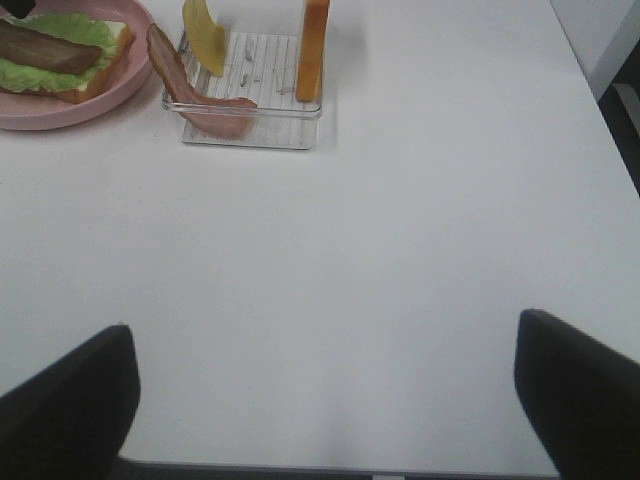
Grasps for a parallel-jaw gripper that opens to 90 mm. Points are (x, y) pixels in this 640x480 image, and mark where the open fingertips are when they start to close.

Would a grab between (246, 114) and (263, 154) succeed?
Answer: Yes

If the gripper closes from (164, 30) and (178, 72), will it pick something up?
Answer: No

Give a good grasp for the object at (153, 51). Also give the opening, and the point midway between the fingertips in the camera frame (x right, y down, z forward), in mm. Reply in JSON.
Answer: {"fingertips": [[141, 67], [188, 65]], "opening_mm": 38, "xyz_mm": [-129, -129, 420]}

